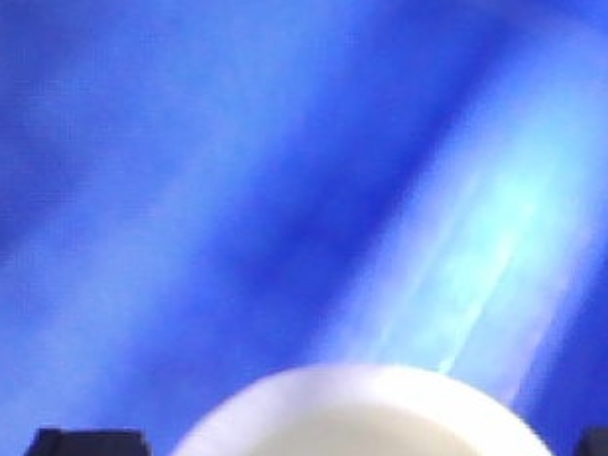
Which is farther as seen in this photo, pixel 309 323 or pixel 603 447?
pixel 309 323

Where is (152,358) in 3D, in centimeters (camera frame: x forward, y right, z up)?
(29.8, -4.6, -4.0)

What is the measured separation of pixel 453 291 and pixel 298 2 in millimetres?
141

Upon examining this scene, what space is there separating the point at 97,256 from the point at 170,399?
0.056 meters

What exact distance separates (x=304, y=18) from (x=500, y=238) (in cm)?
12.2

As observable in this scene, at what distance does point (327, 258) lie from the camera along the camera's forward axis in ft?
1.060

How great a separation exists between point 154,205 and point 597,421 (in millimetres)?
159

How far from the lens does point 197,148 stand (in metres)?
0.343

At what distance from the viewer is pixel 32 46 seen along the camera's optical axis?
14.09 inches

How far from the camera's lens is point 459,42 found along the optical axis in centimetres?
38.2

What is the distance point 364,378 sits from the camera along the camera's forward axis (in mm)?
110

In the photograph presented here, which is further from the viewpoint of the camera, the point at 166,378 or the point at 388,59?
the point at 388,59

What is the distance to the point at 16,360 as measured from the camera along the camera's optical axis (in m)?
0.294

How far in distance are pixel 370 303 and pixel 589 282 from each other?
0.248ft

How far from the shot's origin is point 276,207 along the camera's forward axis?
33.3 cm

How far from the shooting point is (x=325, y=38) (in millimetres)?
378

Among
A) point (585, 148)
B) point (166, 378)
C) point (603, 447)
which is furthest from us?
point (585, 148)

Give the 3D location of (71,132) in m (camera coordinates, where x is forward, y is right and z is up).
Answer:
(0.340, -0.079, 0.033)

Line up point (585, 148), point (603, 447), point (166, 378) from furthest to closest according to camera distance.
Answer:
point (585, 148)
point (166, 378)
point (603, 447)

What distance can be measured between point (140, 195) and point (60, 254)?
0.034 meters

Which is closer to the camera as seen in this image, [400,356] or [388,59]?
[400,356]

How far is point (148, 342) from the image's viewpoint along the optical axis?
301mm

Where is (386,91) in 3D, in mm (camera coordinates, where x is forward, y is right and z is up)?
(365, 31, 52)
